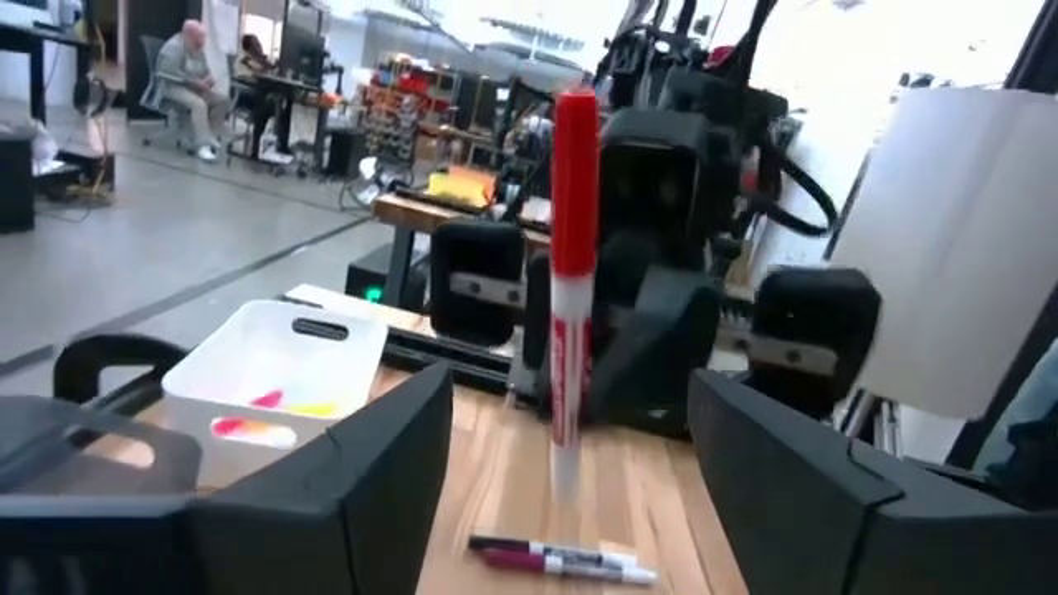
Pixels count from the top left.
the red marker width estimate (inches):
0.4
